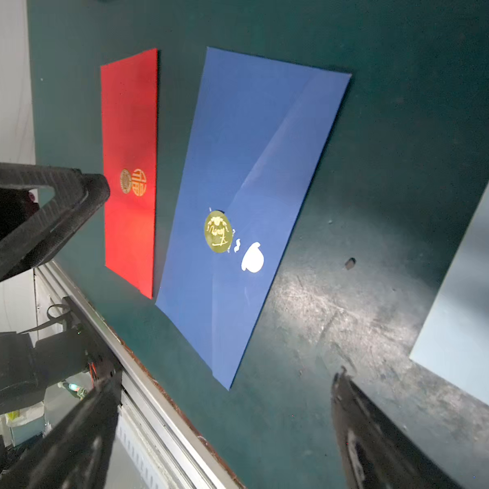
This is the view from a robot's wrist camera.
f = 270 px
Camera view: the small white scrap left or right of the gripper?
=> Right
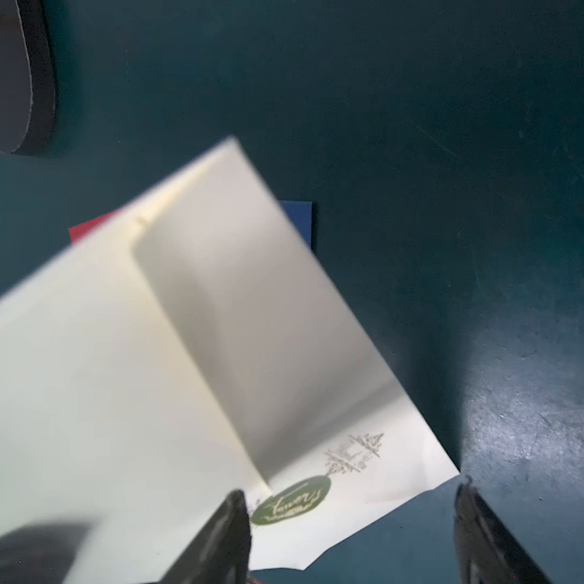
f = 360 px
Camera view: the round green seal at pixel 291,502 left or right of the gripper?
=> Left
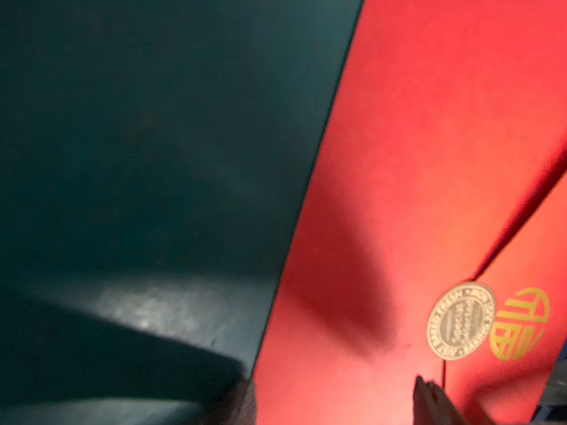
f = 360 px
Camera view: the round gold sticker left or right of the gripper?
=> Right
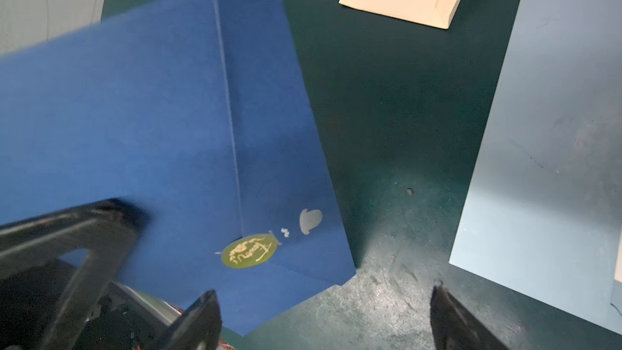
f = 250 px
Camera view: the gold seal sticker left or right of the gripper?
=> Left
